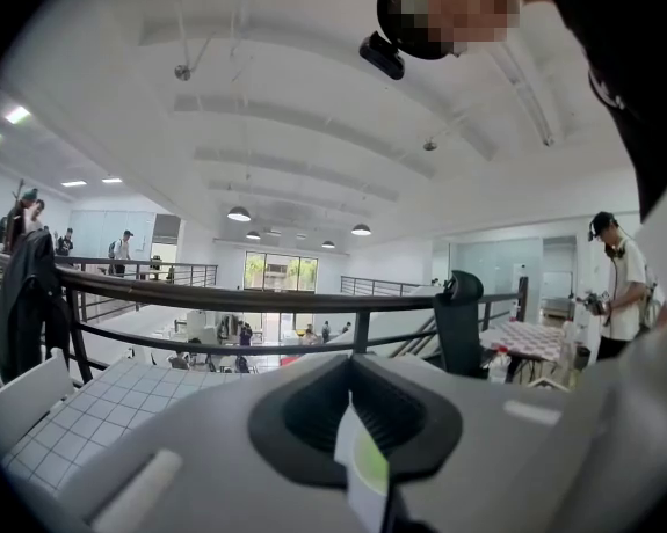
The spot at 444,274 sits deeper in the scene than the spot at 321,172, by 0.78 meters.
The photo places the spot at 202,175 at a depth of 3.70 meters.
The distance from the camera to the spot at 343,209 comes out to 5.22 meters.
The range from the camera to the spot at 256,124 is 2.54 meters.
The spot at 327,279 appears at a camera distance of 6.28 meters.
